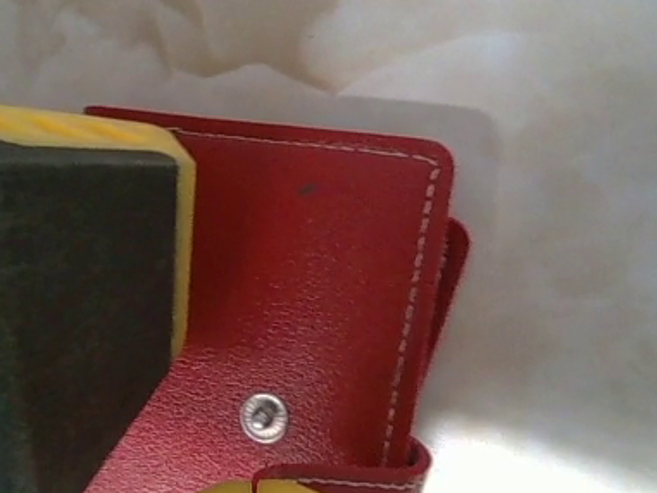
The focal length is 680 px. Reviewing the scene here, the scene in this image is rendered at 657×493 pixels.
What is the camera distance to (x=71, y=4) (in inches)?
5.52

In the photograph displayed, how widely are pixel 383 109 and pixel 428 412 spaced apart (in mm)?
58

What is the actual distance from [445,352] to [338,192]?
38 mm

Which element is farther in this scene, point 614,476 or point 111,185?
point 614,476

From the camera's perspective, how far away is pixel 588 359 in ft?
0.405

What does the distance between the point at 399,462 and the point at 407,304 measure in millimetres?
27

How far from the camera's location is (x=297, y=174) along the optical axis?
4.60 inches

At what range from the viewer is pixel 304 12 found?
0.423 ft

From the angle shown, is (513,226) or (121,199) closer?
(121,199)

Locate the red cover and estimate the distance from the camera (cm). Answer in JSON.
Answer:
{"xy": [304, 271], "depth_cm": 11.7}

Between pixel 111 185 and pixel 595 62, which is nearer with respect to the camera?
pixel 111 185

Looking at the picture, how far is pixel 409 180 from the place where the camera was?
0.114 m

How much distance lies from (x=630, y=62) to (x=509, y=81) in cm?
1.9

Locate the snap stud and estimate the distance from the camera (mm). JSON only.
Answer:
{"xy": [262, 418], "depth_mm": 121}

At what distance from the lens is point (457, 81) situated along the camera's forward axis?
0.124m

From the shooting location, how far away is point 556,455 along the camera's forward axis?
126mm

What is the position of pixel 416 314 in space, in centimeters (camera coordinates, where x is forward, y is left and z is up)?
(11.6, -1.4, -1.1)

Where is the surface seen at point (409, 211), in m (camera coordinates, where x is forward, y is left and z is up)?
(0.114, -0.013, 0.006)

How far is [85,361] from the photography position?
8.1cm
